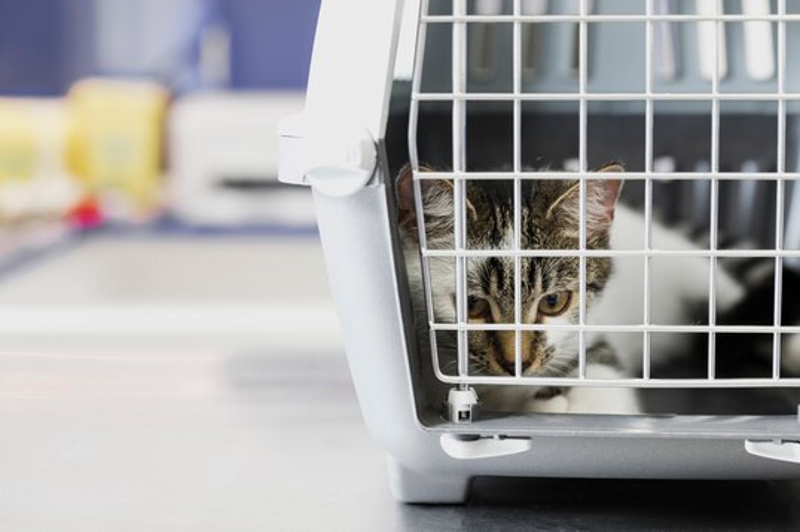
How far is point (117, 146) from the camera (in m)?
2.750
